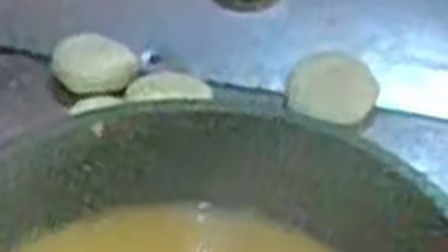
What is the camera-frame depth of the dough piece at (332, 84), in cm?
84.0
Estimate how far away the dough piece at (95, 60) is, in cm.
85.1
